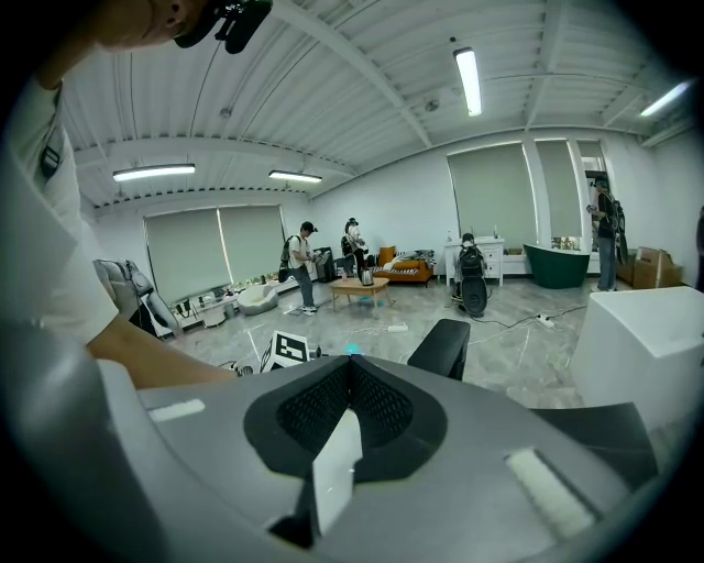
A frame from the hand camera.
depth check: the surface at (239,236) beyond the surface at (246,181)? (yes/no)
Yes
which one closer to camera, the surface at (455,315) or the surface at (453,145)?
The surface at (455,315)
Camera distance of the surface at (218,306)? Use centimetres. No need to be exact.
318 centimetres
